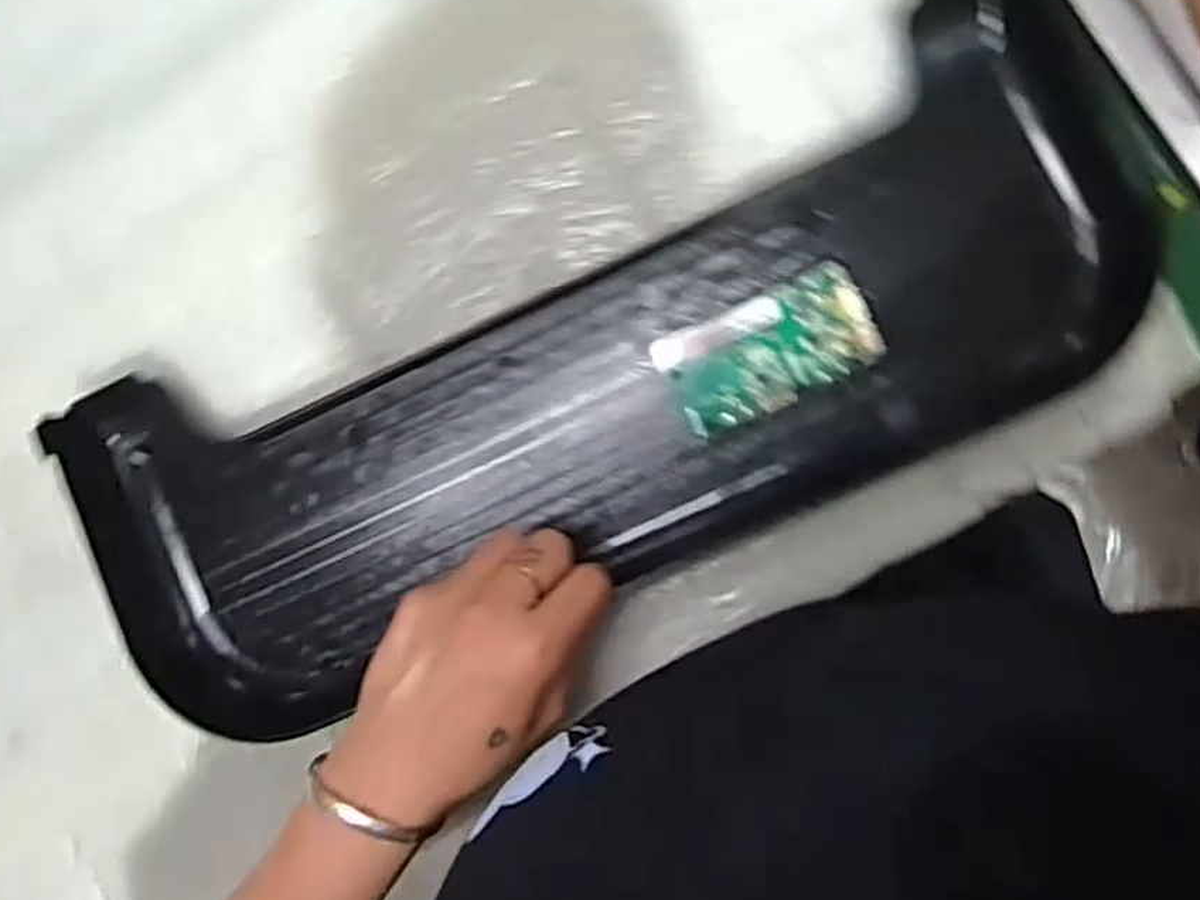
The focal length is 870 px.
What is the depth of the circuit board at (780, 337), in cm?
40.6
